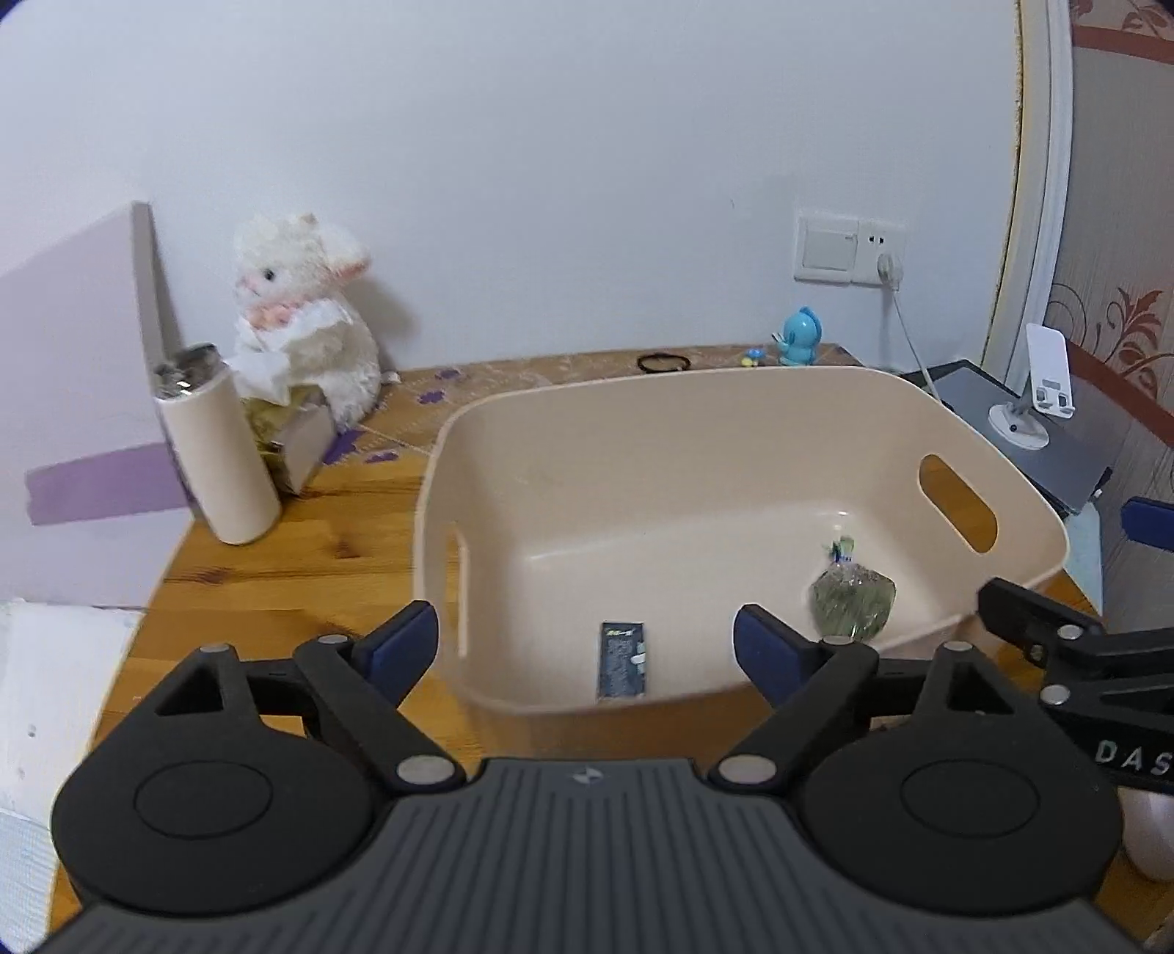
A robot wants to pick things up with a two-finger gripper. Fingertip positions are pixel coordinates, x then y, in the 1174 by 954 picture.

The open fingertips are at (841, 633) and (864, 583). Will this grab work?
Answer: Yes

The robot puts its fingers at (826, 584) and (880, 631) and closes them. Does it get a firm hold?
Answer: No

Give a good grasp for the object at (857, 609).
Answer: [[799, 602], [897, 599]]

